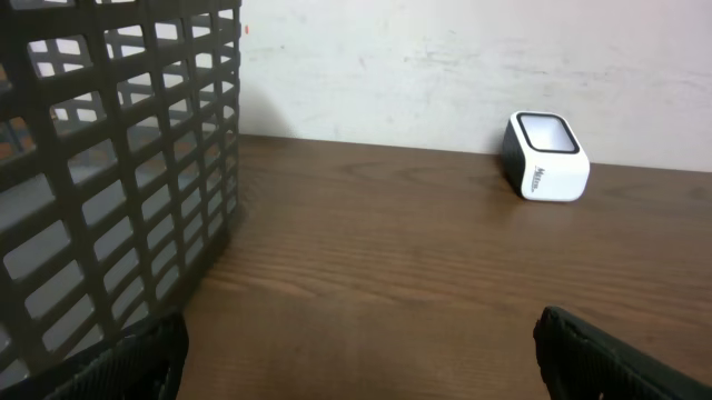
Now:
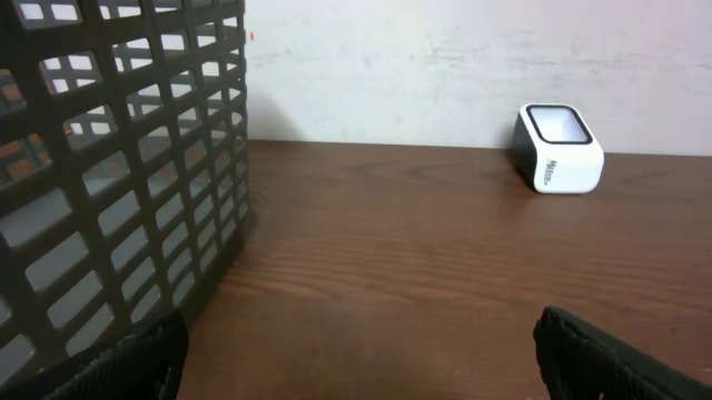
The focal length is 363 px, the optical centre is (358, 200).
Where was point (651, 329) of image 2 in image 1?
[628, 336]
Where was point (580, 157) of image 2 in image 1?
[567, 166]
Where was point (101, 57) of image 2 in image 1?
[93, 42]
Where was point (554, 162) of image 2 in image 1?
[542, 170]
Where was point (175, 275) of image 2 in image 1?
[159, 267]
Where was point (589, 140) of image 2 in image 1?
[576, 150]
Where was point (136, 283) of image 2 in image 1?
[118, 275]
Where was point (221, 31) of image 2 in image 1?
[217, 23]
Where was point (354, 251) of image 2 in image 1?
[341, 250]
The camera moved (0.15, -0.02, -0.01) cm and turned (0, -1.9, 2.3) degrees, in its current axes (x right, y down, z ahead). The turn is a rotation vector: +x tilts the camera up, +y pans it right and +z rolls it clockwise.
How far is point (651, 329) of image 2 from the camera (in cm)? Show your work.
In image 1: (628, 336)
Lens distortion: small
Corrected for the turn = (628, 336) rotated by (0, 1.9, -2.3) degrees = (653, 328)
Shift in x = 653 − 651 = 2 px, too small to triangulate
Estimated depth ≈ 29.7 cm
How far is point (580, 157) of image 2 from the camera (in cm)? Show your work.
In image 1: (567, 166)
Lens distortion: small
Corrected for the turn = (567, 166) rotated by (0, 1.9, -2.3) degrees = (582, 157)
Shift in x = 582 − 580 = 2 px, too small to triangulate
Estimated depth ≈ 44.5 cm
